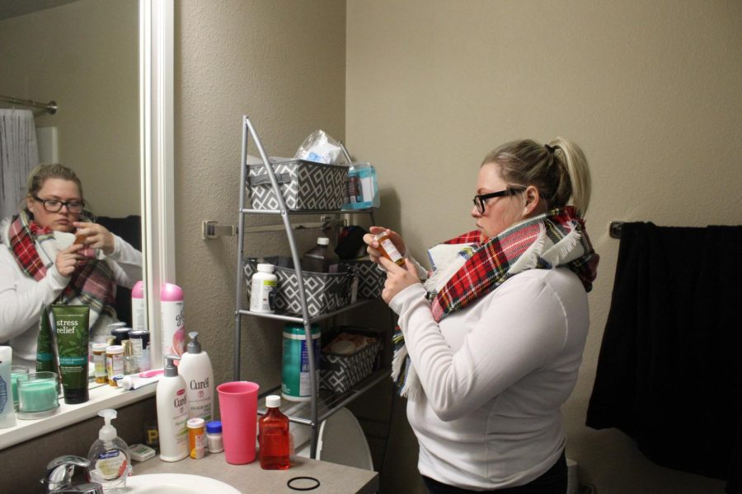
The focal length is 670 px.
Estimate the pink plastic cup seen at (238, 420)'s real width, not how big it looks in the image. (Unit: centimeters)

6.8

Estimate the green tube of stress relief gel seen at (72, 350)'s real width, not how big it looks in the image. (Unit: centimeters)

5.7

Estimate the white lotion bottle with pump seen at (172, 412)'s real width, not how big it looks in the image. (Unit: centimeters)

5.9

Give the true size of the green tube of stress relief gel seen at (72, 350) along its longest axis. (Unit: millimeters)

189

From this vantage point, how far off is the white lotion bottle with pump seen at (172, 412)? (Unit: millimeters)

1338

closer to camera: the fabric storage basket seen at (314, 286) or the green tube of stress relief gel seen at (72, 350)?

green tube of stress relief gel

